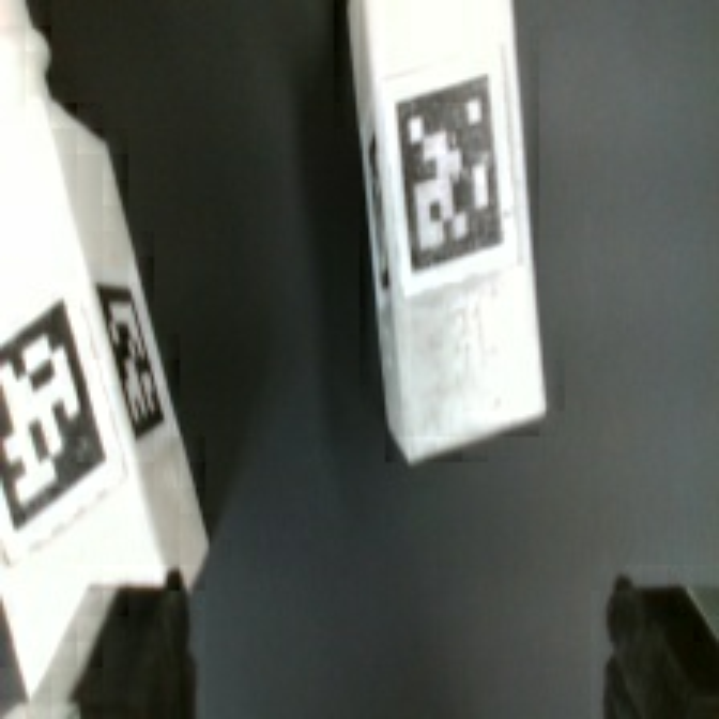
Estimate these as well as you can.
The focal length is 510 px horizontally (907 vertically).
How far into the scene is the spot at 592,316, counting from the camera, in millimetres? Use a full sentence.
The spot at 592,316 lies at roughly 140 mm from the camera.

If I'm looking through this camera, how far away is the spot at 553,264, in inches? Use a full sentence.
The spot at 553,264 lies at roughly 5.5 in from the camera.

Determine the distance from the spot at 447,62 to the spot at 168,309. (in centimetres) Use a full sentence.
A string stretched from the spot at 447,62 to the spot at 168,309 would measure 7.7 cm.

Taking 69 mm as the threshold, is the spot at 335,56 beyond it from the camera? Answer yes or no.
yes

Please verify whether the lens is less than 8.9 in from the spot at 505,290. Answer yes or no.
yes

